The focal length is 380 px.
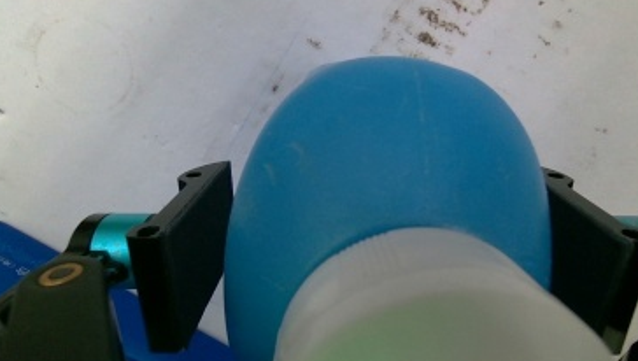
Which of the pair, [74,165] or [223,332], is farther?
[223,332]

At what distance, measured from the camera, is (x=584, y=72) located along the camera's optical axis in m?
0.210

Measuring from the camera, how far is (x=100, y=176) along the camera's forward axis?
0.725ft

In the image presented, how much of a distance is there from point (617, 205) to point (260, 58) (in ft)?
0.772

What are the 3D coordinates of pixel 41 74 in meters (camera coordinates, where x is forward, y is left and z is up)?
(0.207, 0.148, 0.057)

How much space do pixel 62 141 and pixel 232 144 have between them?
94mm

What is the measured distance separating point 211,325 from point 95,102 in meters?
0.148

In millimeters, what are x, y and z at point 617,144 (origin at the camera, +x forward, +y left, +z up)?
(220, -180, 22)

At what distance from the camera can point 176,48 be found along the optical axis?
8.05 inches

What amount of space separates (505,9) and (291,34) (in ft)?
0.385

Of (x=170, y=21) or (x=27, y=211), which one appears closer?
(x=170, y=21)

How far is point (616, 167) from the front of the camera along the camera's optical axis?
0.733 ft

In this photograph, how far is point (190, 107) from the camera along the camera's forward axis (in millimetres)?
212

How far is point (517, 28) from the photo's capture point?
0.204m

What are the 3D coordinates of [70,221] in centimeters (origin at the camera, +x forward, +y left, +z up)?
(22.7, 14.5, -2.4)

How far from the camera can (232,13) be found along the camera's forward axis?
0.659 feet

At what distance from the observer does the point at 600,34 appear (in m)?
0.204

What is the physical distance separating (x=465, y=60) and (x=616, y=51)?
8.7cm

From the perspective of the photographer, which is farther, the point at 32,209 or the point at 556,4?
the point at 32,209

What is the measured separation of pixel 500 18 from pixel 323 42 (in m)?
0.098

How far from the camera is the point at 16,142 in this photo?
8.49 inches
